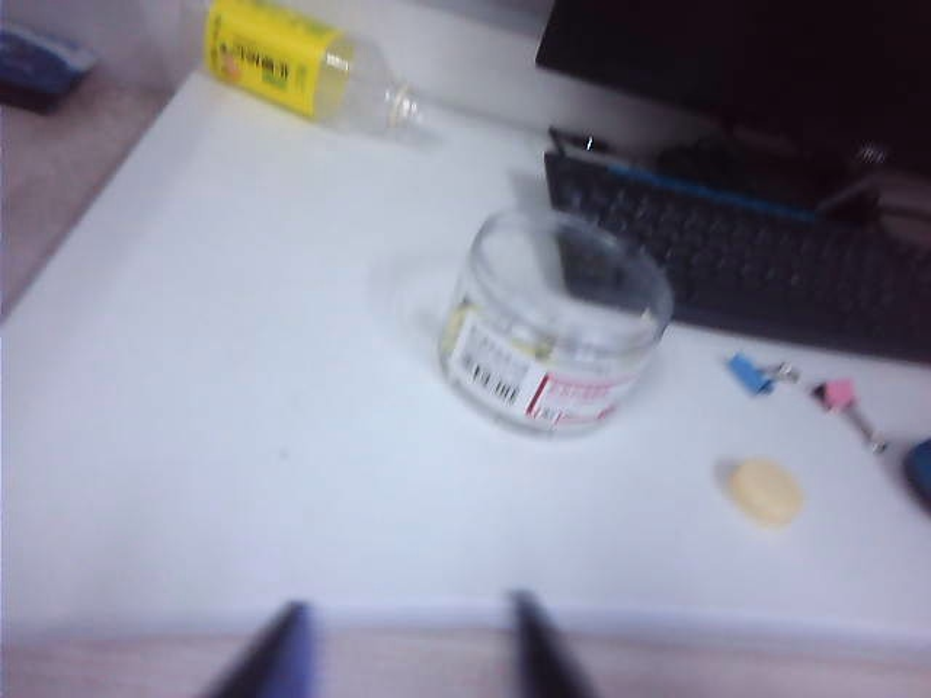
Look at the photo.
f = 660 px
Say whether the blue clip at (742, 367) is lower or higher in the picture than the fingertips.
Higher
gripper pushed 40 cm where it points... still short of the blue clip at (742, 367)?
Nope
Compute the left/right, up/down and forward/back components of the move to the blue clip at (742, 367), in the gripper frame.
16.3 cm right; 11.9 cm down; 27.5 cm forward
